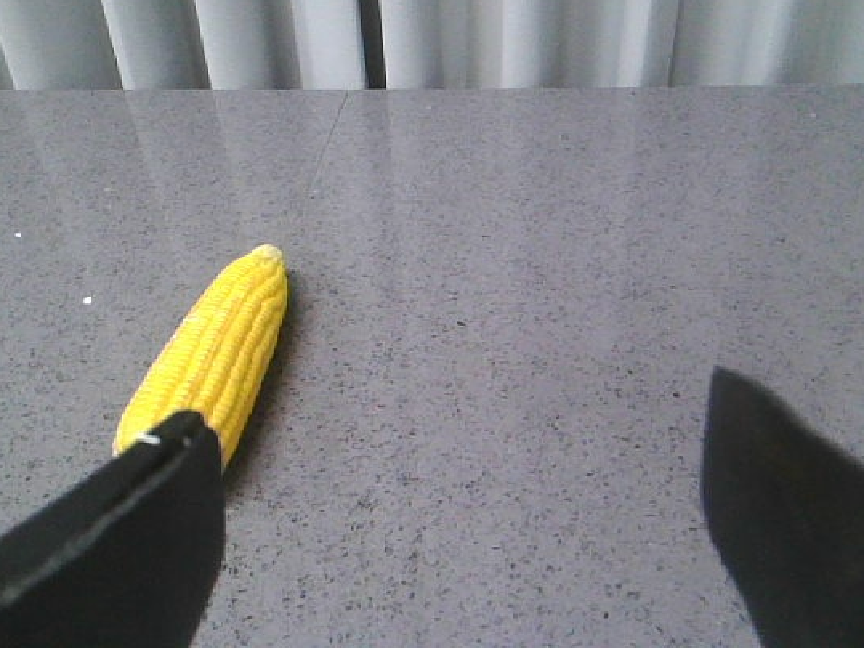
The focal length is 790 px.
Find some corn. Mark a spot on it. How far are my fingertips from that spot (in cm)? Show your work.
Where the fingertips would meet: pixel (472, 461), depth ≈ 11.7 cm
Corn: pixel (209, 371), depth ≈ 36.4 cm
Forward = object depth - fingertip depth = 36.4 - 11.7 = 24.7 cm
Right of the fingertips ≈ -11.5 cm
Down from the fingertips ≈ 2.6 cm
Distance = √(forward² + right² + down²) = √(24.7² + (-11.5)² + 2.6²) = 27.4 cm
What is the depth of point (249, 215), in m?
0.570
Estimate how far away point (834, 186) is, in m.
0.585
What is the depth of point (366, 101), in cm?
73.9
